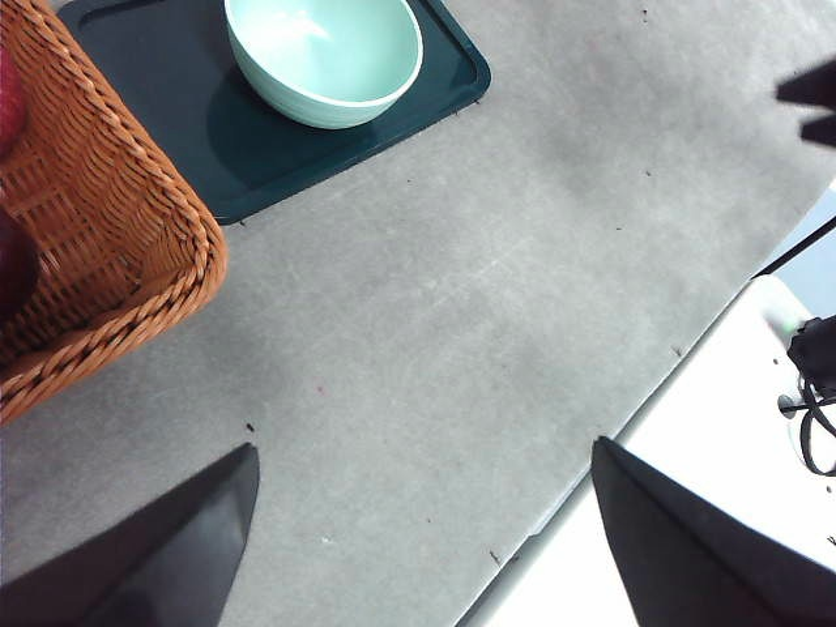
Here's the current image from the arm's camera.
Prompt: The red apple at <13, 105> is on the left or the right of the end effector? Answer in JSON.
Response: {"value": "left"}

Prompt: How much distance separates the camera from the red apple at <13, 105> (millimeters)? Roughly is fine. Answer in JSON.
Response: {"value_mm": 273}

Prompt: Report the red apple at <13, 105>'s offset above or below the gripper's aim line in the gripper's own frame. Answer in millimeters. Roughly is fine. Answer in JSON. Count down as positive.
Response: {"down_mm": -66}

